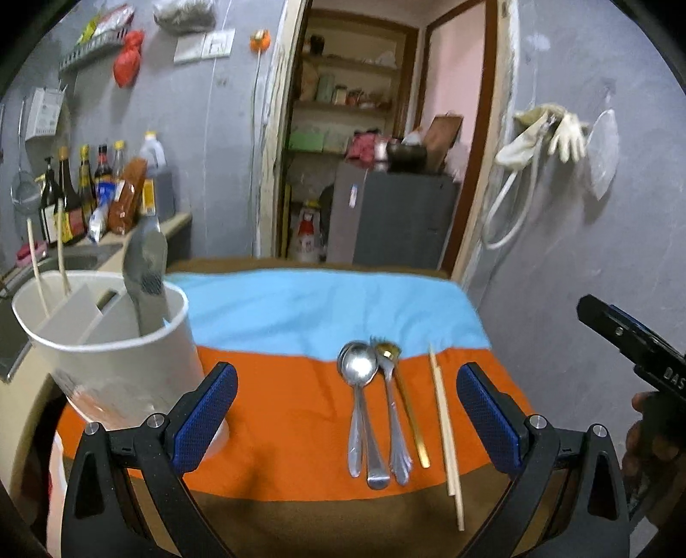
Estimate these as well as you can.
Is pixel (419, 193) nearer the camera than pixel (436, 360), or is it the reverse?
pixel (436, 360)

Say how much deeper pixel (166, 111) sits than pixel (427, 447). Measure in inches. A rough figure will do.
11

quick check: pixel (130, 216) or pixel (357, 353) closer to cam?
pixel (357, 353)

